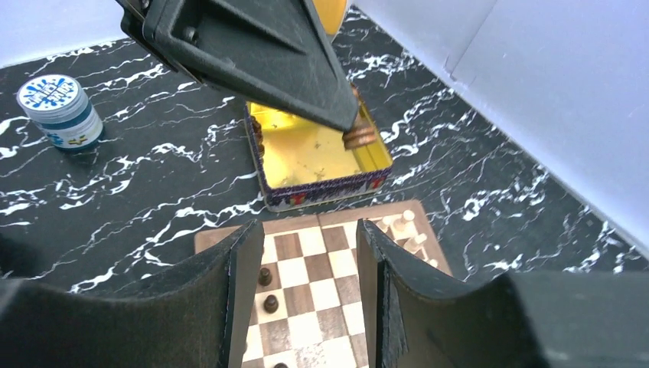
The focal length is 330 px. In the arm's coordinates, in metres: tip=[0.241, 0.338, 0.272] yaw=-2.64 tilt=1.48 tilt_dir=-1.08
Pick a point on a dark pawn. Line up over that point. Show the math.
Dark pawn: at (271, 304)
Spot straight below the gripper: (281, 332)
Gap right in the picture ≈ -0.012 m
Gap up in the picture ≈ 0.025 m
Picture right, in the arm's axes = (cos(yaw), sin(yaw)) = (cos(-2.64), sin(-2.64)) = (-0.877, -0.481)
Picture up, in the arm's axes = (-sin(yaw), cos(yaw)) = (0.481, -0.877)
Move = gap right * picture right + gap up * picture up = -0.012 * (-0.877, -0.481) + 0.025 * (0.481, -0.877) = (0.023, -0.016) m
New position = tip + move = (0.241, 0.338) + (0.023, -0.016) = (0.264, 0.322) m
Length of the move = sqrt(0.023^2 + (-0.016)^2) = 0.028 m
Lined up before moving (within 0.02 m)? 0.028 >= 0.02, so no
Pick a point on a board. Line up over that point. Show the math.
Board: at (304, 336)
Spot straight below the gripper: (281, 332)
Gap right in the picture ≈ 0.023 m
Gap up in the picture ≈ -0.004 m
Picture right, in the arm's axes = (cos(yaw), sin(yaw)) = (cos(-2.64), sin(-2.64)) = (-0.877, -0.481)
Picture up, in the arm's axes = (-sin(yaw), cos(yaw)) = (0.481, -0.877)
Move = gap right * picture right + gap up * picture up = 0.023 * (-0.877, -0.481) + (-0.004) * (0.481, -0.877) = (-0.022, -0.008) m
New position = tip + move = (0.241, 0.338) + (-0.022, -0.008) = (0.219, 0.330) m
Length of the move = sqrt((-0.022)^2 + (-0.008)^2) = 0.023 m
Lined up before moving (within 0.02 m)? 0.023 >= 0.02, so no
